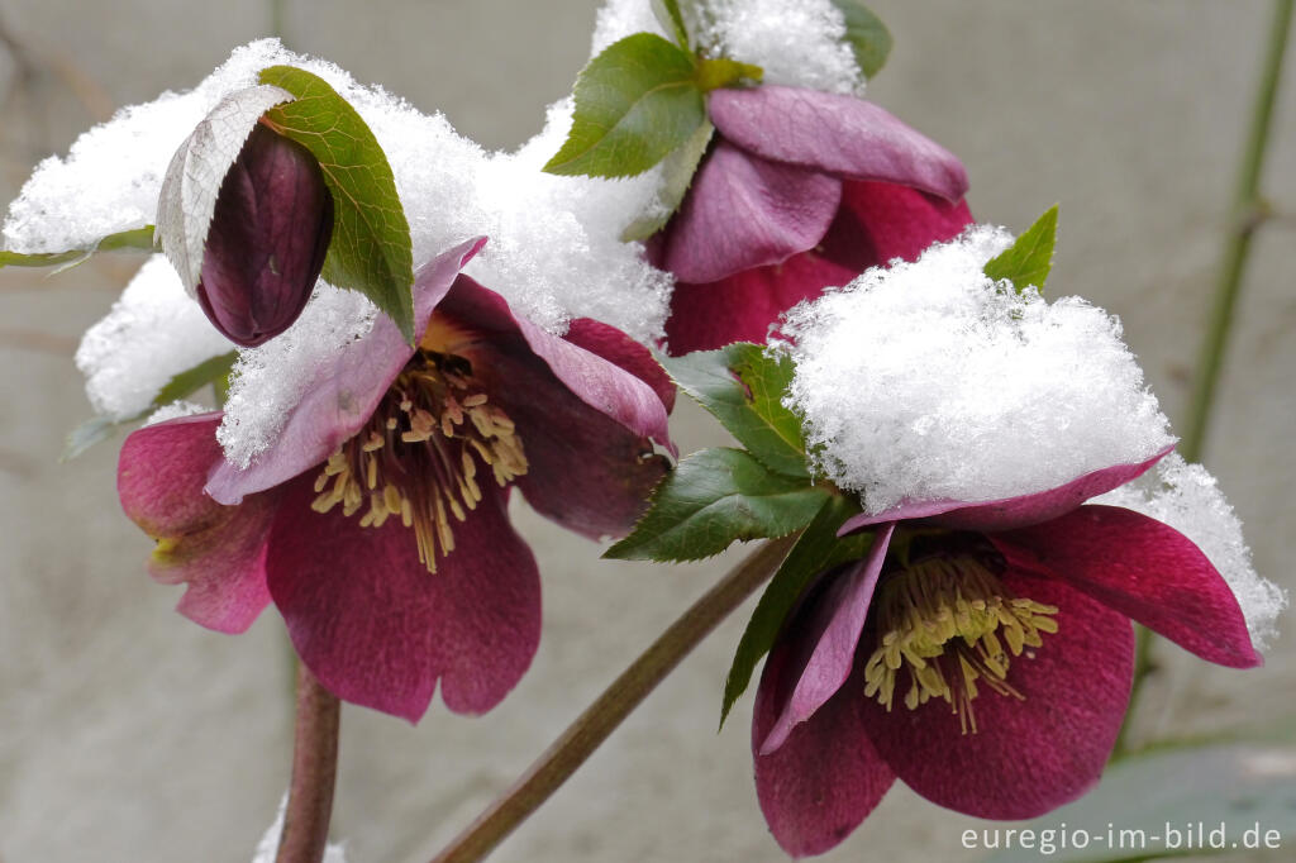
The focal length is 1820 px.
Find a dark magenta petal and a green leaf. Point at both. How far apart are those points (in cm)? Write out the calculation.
Dark magenta petal: at (1009, 505), depth ≈ 20.5 cm
Green leaf: at (355, 194), depth ≈ 20.5 cm
Offset across the image ≈ 8.2 cm
Depth offset = 20.5 - 20.5 = 0.0 cm
Total distance = sqrt(offset across the image^2 + depth offset^2) = sqrt(8.2^2 + 0.0^2) = 8.2 cm
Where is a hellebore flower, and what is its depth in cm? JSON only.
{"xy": [410, 494], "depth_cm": 24.9}
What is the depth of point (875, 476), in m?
0.219
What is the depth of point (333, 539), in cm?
24.6
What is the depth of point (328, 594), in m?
0.245
